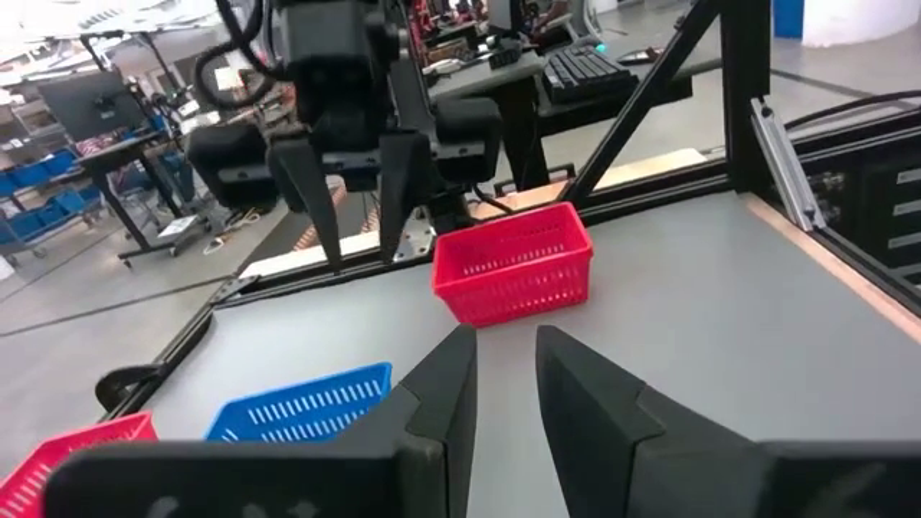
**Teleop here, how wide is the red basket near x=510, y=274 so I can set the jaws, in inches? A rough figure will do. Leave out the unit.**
6

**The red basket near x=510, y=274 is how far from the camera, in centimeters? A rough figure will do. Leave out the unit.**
43

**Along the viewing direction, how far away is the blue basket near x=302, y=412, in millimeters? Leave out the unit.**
383

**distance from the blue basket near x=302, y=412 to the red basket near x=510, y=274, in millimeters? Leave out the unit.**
213

